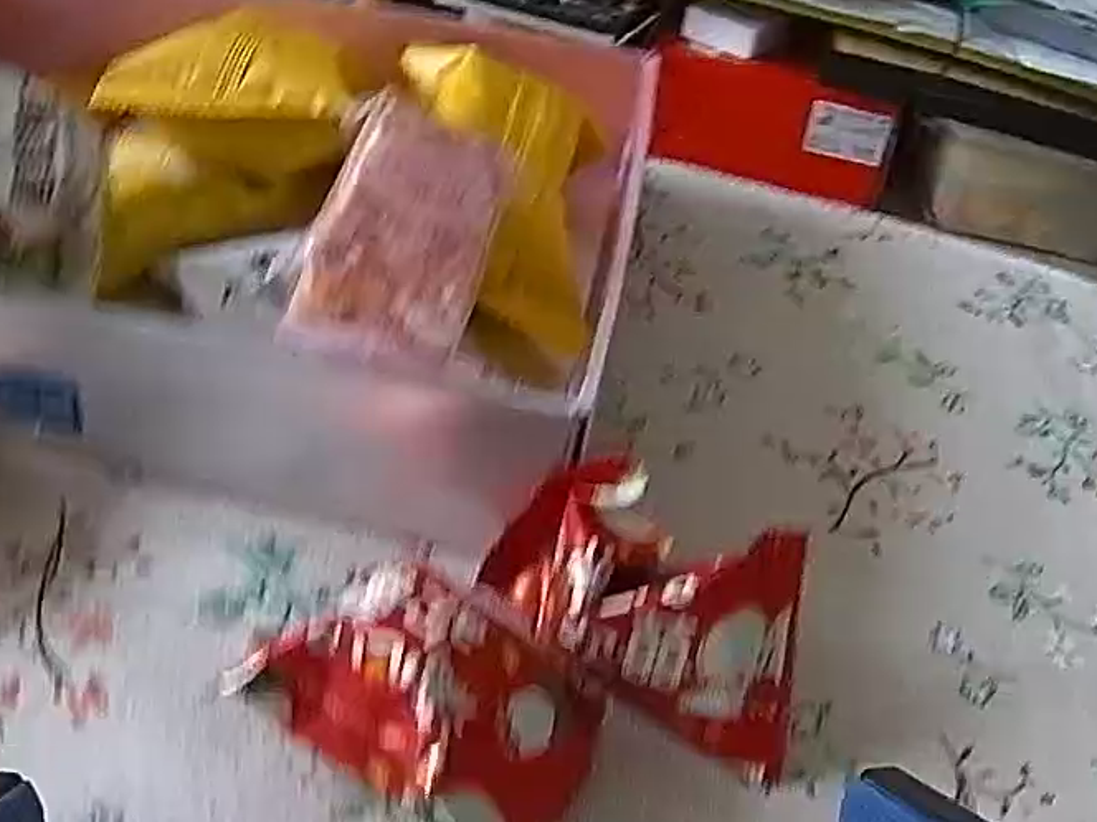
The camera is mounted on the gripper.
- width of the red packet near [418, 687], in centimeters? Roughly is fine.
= 4
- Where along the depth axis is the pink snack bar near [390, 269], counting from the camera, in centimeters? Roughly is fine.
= 25
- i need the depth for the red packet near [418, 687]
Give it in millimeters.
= 206
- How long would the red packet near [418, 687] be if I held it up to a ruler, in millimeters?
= 56
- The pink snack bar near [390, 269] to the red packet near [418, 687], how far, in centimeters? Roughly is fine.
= 9
